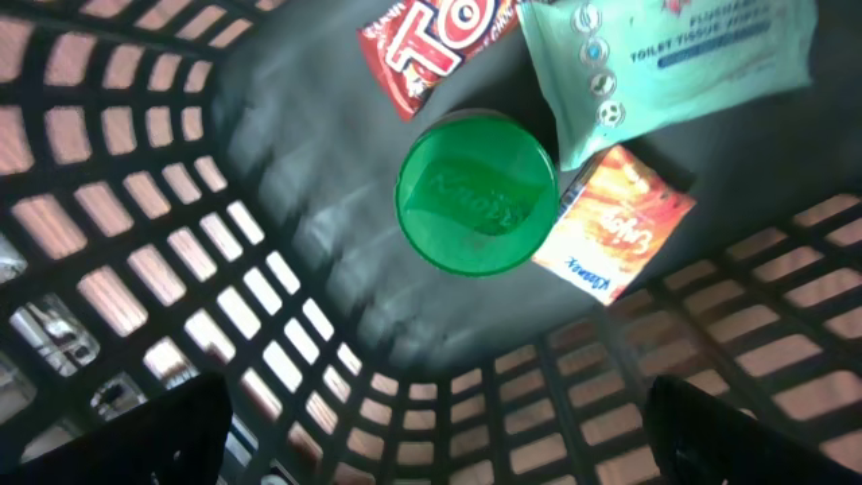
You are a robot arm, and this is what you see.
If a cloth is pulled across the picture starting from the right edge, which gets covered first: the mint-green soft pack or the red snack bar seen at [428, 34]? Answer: the mint-green soft pack
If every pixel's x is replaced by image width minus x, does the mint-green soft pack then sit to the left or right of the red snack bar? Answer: left
